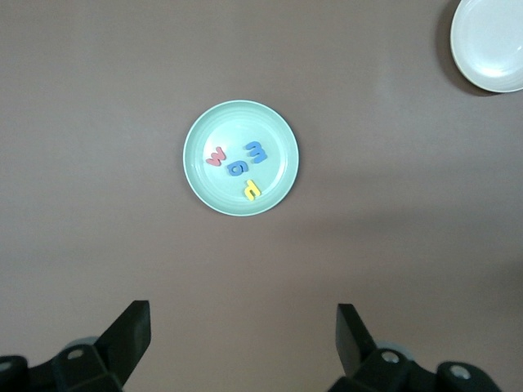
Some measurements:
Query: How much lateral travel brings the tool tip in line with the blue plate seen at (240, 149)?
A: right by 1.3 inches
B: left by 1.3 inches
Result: B
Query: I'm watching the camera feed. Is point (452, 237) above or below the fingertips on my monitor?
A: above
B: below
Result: A
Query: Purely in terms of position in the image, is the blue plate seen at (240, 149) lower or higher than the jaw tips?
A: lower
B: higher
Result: B
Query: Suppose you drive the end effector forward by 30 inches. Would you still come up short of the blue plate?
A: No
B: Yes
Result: A
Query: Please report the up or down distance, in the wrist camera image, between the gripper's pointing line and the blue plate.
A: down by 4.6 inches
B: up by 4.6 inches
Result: B
